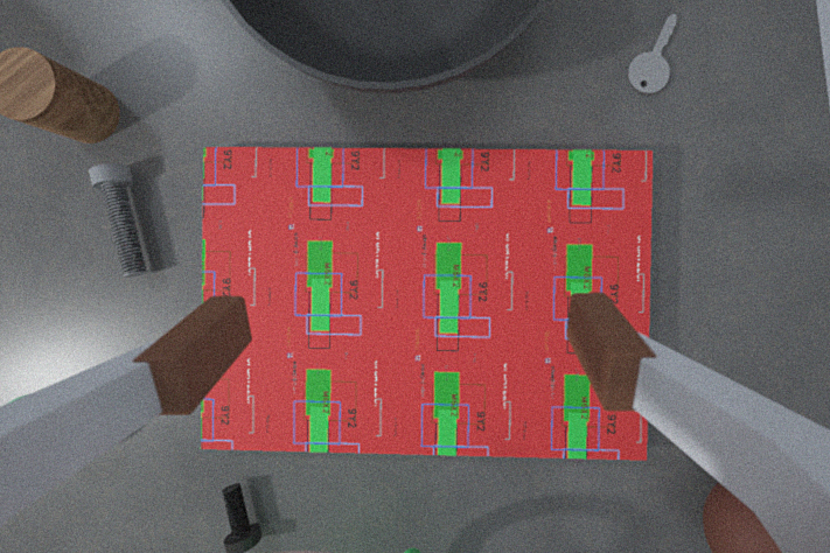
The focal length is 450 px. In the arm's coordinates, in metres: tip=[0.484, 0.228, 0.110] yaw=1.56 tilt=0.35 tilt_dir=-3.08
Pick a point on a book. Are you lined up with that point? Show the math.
Book: at (422, 298)
Spot straight below the gripper: (432, 294)
Offset right in the image ≈ -0.006 m
Offset up in the image ≈ -0.002 m
Image right, in the arm's axes = (cos(yaw), sin(yaw)) = (cos(1.56), sin(1.56)) = (0.011, 1.000)
Image up, in the arm's axes = (-sin(yaw), cos(yaw)) = (-1.000, 0.011)
Move = offset right * image right + offset up * image up = -0.006 * (0.011, 1.000) + (-0.002) * (-1.000, 0.011) = (0.002, -0.006) m
New position = tip + move = (0.484, 0.228) + (0.002, -0.006) = (0.486, 0.222) m
Length of the move = sqrt(0.002^2 + (-0.006)^2) = 0.006 m
Lined up (within 0.02 m)? 0.006 < 0.02, so yes
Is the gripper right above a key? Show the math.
Key: at (651, 64)
Spot straight below the gripper: (432, 294)
Offset right in the image ≈ 0.122 m
Offset up in the image ≈ 0.126 m
Image right, in the arm's axes = (cos(yaw), sin(yaw)) = (cos(1.56), sin(1.56)) = (0.011, 1.000)
Image up, in the arm's axes = (-sin(yaw), cos(yaw)) = (-1.000, 0.011)
Move = offset right * image right + offset up * image up = 0.122 * (0.011, 1.000) + 0.126 * (-1.000, 0.011) = (-0.125, 0.123) m
New position = tip + move = (0.484, 0.228) + (-0.125, 0.123) = (0.359, 0.351) m
Length of the move = sqrt((-0.125)^2 + 0.123^2) = 0.175 m
Lined up (within 0.02 m)? 0.175 >= 0.02, so no
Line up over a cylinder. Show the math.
Cylinder: at (50, 96)
Spot straight below the gripper: (432, 294)
Offset right in the image ≈ -0.184 m
Offset up in the image ≈ 0.099 m
Image right, in the arm's axes = (cos(yaw), sin(yaw)) = (cos(1.56), sin(1.56)) = (0.011, 1.000)
Image up, in the arm's axes = (-sin(yaw), cos(yaw)) = (-1.000, 0.011)
Move = offset right * image right + offset up * image up = -0.184 * (0.011, 1.000) + 0.099 * (-1.000, 0.011) = (-0.101, -0.183) m
New position = tip + move = (0.484, 0.228) + (-0.101, -0.183) = (0.383, 0.045) m
Length of the move = sqrt((-0.101)^2 + (-0.183)^2) = 0.209 m
Lined up before the move (within 0.02 m)? 0.209 >= 0.02, so no
